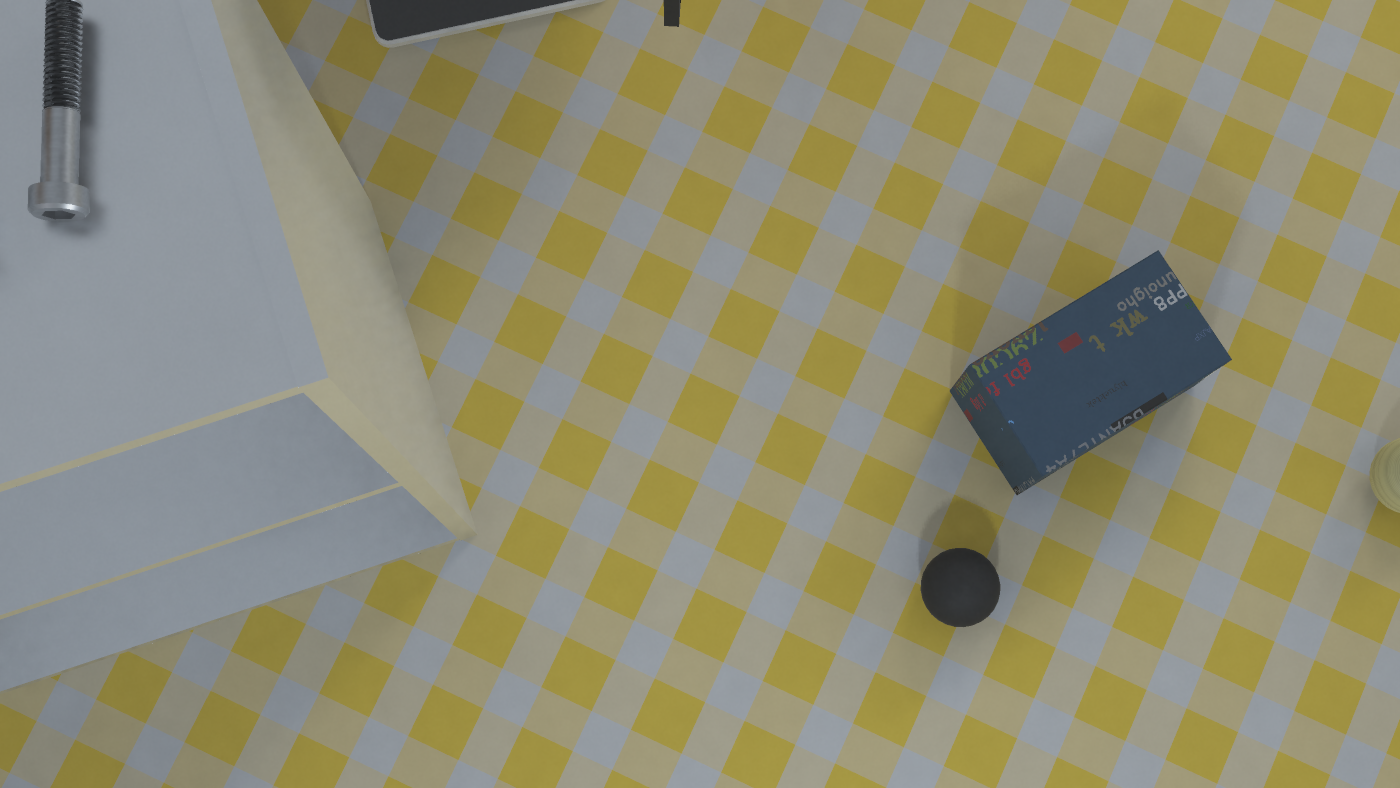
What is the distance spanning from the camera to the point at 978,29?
1102 mm

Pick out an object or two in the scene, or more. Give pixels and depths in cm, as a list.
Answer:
- box (1088, 372): 98.7 cm

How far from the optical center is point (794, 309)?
106.9cm

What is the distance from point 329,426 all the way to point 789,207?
35.8 centimetres

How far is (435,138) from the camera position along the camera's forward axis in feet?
3.562

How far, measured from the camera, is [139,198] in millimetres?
610

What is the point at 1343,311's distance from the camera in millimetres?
1073

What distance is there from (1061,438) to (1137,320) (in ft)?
0.250

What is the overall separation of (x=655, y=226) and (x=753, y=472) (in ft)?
0.501

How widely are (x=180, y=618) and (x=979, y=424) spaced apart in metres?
0.450

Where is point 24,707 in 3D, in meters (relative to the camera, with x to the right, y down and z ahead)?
(-0.368, 0.171, 1.024)

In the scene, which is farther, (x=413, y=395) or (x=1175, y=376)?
(x=1175, y=376)

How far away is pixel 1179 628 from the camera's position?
1.039 metres

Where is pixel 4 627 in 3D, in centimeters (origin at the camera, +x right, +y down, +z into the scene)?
(-37.8, 12.7, 102.1)

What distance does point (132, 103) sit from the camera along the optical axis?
24.23 inches

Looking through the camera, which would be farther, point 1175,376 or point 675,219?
point 675,219

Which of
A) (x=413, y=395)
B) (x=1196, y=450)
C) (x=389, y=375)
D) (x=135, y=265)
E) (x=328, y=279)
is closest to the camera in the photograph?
(x=135, y=265)

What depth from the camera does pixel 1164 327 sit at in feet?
3.254
